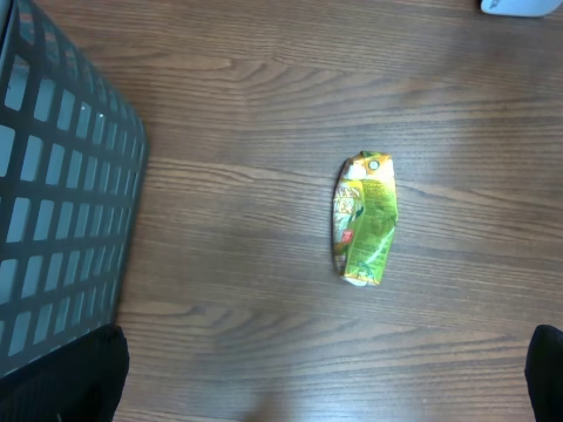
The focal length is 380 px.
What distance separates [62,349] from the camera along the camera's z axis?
8.2 centimetres

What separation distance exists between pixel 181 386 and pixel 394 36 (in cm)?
47.0

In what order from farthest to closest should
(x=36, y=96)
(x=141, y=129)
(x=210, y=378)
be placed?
(x=210, y=378), (x=141, y=129), (x=36, y=96)

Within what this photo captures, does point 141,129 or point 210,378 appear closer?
point 141,129

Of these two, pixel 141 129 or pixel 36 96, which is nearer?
pixel 36 96

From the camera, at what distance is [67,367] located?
7.8cm

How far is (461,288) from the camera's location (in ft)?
1.36

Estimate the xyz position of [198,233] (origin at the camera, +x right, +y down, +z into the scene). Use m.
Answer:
(-0.092, 0.026, 0.443)

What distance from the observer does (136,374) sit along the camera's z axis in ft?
1.45

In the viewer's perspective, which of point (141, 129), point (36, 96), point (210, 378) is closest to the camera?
point (36, 96)

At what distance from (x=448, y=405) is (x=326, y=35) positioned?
1.470ft

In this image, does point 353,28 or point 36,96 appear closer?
point 36,96

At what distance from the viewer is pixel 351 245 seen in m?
0.38

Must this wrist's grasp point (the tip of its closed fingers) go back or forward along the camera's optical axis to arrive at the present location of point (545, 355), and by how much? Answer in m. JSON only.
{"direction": "back", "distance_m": 0.017}

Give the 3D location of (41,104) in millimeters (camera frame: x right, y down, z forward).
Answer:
(-137, -61, 234)

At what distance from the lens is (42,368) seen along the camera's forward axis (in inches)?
2.92

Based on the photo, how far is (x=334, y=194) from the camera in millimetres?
432

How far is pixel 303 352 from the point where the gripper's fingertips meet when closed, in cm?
35.6

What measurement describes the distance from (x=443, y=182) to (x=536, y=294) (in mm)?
168

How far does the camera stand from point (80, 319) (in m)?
0.35

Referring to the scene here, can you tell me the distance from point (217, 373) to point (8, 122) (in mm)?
327

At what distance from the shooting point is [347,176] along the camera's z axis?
1.273 ft

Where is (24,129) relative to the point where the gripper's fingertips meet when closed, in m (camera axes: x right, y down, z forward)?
(-0.149, -0.079, 0.128)

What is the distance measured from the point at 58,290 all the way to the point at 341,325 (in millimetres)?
275

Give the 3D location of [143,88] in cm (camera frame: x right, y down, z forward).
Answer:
(-15.7, -14.1, 45.6)

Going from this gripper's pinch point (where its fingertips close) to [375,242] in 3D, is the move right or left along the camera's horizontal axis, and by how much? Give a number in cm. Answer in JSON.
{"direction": "right", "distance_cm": 8.5}

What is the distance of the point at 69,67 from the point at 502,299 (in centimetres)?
46.1
